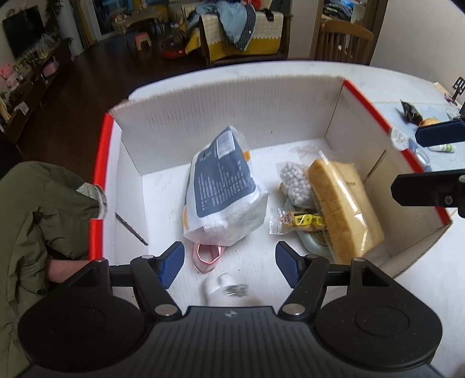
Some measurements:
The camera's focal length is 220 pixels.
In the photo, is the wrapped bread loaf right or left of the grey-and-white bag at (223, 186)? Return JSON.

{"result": "right"}

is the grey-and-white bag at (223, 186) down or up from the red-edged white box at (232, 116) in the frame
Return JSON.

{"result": "down"}

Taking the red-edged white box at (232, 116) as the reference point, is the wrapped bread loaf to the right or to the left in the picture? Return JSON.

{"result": "right"}

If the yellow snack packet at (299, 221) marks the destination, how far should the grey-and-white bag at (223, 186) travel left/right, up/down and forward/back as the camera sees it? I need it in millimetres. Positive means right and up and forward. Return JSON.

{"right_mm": 71, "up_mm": -32, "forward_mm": 12}

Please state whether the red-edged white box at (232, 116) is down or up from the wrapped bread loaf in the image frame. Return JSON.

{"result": "up"}

